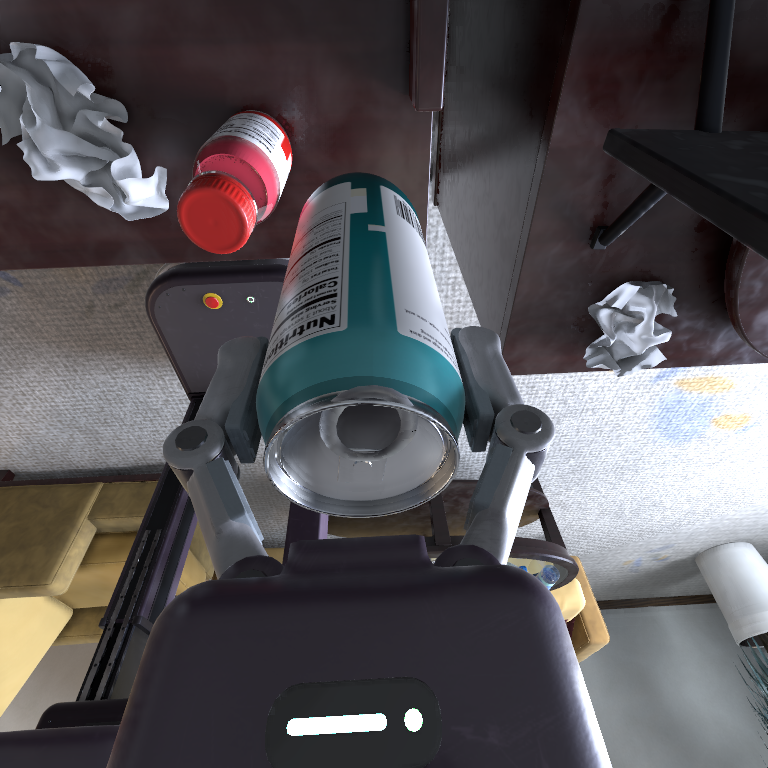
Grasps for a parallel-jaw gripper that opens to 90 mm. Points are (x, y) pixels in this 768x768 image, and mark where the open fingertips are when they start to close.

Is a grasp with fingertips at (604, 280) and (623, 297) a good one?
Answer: Yes

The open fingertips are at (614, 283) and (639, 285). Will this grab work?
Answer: No

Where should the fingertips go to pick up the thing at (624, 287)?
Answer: [[604, 276], [607, 312]]

